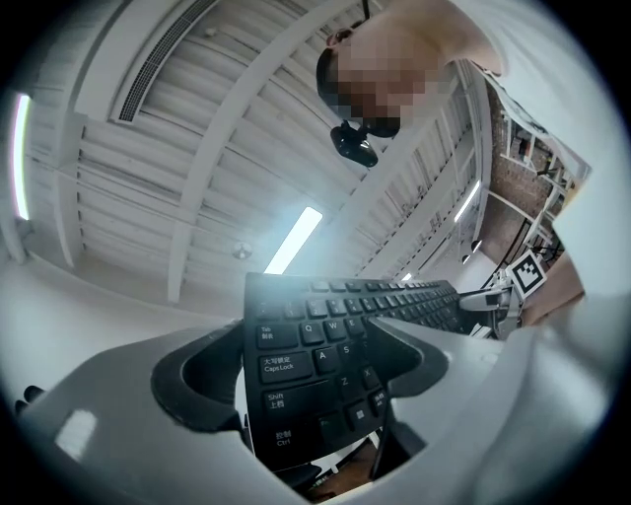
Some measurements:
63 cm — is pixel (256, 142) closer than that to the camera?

no

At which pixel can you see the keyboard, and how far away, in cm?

(320, 345), 8.9 cm

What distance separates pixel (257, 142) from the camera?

116.0 cm

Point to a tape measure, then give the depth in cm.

I can't see the tape measure here.

